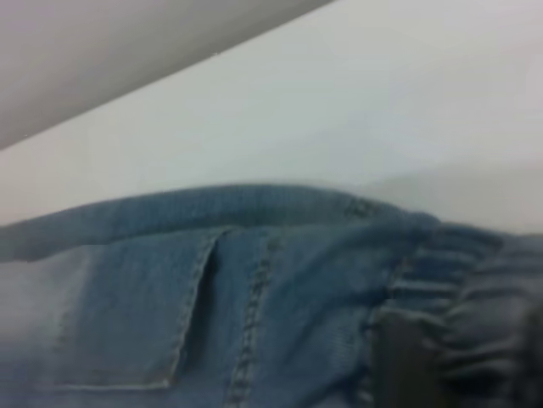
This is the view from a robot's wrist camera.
- the spot at pixel x=187, y=133 depth from viewpoint: 33.4 cm
- the spot at pixel x=398, y=109 depth from viewpoint: 23.6 cm
- the spot at pixel x=428, y=88 depth from viewpoint: 23.0 cm
- the spot at pixel x=332, y=133 depth from viewpoint: 25.7 cm
- the spot at pixel x=423, y=31 depth from viewpoint: 24.1 cm
- the spot at pixel x=383, y=37 depth from viewpoint: 25.6 cm
